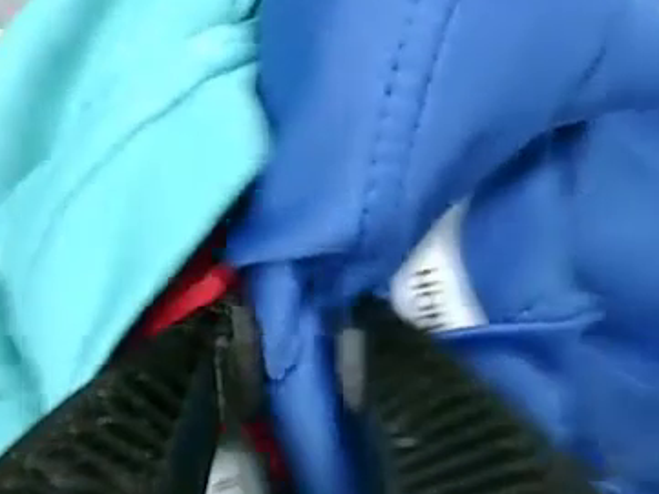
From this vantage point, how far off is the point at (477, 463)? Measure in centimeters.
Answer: That's 9.4 centimeters.
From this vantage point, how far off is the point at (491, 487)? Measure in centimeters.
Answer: That's 9.1 centimeters.
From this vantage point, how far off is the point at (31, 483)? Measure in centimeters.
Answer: That's 9.1 centimeters.
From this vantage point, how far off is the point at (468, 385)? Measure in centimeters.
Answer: That's 10.8 centimeters.
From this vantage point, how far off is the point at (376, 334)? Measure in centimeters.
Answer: That's 12.0 centimeters.
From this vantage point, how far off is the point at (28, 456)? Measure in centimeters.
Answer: That's 9.5 centimeters.
